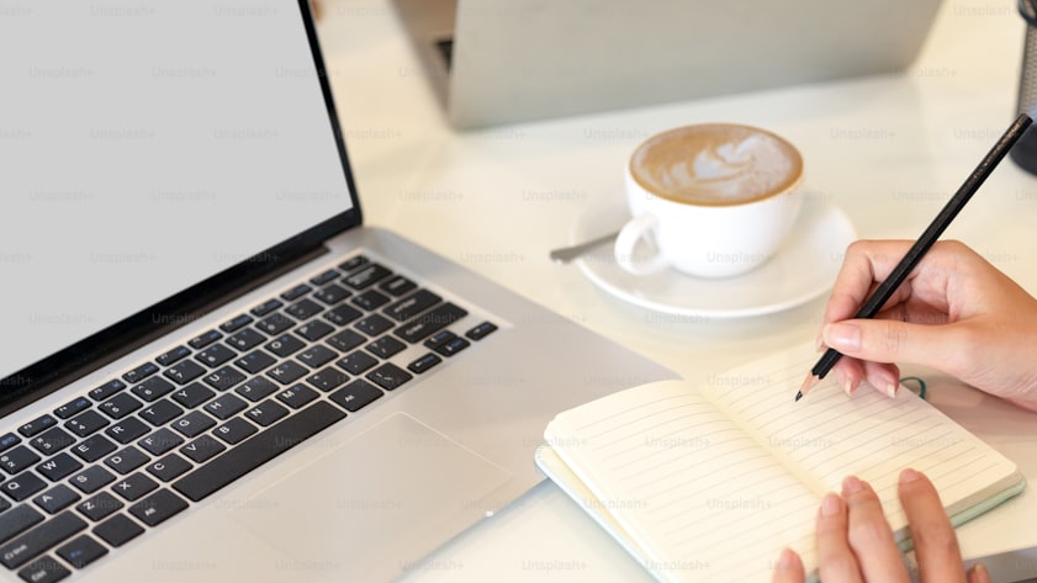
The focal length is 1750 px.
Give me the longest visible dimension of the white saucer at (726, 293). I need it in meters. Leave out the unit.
0.131
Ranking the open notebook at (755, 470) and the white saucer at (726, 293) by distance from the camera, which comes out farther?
white saucer
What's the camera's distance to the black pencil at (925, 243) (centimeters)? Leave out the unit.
79.8
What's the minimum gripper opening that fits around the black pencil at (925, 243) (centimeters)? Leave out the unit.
0.6
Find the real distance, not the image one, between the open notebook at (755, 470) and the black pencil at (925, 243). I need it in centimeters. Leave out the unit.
14.1
